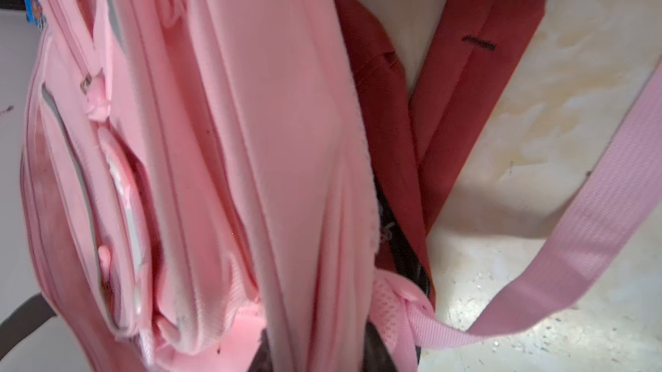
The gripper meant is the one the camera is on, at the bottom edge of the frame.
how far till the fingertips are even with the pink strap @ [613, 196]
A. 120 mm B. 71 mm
B. 71 mm
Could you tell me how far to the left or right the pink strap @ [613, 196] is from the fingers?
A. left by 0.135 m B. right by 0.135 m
B. right by 0.135 m
